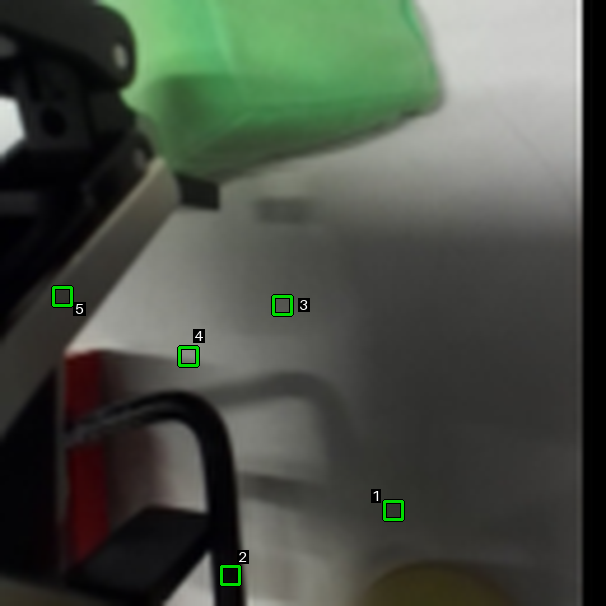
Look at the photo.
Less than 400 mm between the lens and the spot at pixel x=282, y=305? yes
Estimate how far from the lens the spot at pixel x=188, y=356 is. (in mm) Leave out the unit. 198
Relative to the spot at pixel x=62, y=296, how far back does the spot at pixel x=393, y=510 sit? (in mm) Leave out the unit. 99
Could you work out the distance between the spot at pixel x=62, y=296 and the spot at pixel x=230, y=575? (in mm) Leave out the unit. 101
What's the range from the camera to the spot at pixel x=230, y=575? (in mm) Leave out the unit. 151
